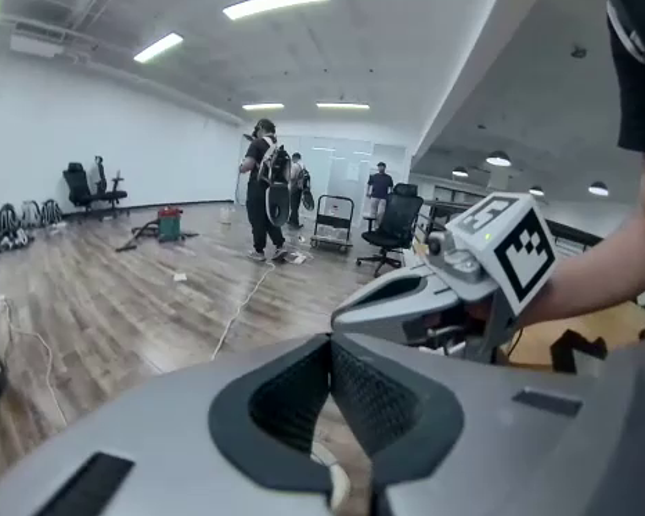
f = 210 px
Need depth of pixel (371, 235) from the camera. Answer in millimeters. 2548 millimeters
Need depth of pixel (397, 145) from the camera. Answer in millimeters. 4855 millimeters
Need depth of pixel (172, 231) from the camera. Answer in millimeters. 2518 millimeters
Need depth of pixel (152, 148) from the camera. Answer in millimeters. 3676 millimeters
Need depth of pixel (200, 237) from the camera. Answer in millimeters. 2893 millimeters
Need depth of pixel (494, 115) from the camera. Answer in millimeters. 3084 millimeters
